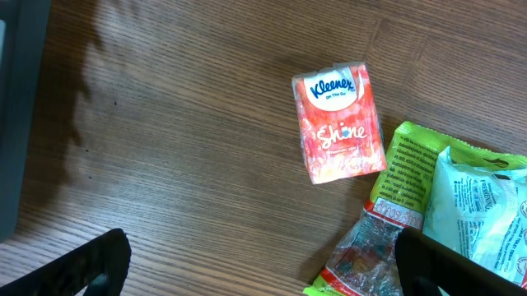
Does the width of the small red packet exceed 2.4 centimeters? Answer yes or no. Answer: Yes.
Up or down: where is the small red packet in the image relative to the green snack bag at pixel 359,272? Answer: Up.
